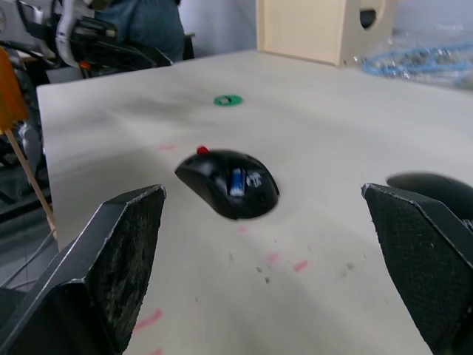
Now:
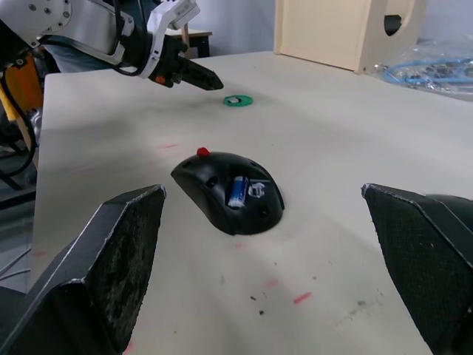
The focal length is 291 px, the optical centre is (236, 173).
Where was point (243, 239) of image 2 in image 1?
[245, 222]
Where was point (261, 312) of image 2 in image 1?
[267, 280]
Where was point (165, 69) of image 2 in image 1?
moved
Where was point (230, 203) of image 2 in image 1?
[231, 193]
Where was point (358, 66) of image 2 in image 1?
[339, 60]
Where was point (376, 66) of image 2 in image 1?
[355, 59]
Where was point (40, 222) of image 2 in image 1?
[59, 223]
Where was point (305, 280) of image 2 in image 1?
[302, 252]
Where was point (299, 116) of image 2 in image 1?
[286, 111]
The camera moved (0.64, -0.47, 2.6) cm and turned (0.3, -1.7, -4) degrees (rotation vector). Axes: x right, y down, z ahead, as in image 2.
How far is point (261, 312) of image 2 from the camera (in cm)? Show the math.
Same point in image 1: (267, 280)
Lens distortion: small
With the camera's turn undone = (267, 280) rotated by (-0.3, 1.7, 4) degrees = (268, 284)
Shift in y = 284 - 312 = -28 px
Pixels from centre = 284 - 173 = 111 px
Depth = (focal length * move down - pixels from centre * move ahead) / shift = (291 * (-0.47) - 111 * 2.6) / (-28) = (-136.77 - 288.6) / (-28) = -425.37 / (-28) = 15.2 cm
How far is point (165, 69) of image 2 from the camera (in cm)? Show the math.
Same point in image 1: it moved, so can't triangulate
Depth by eye: about 37.7 cm
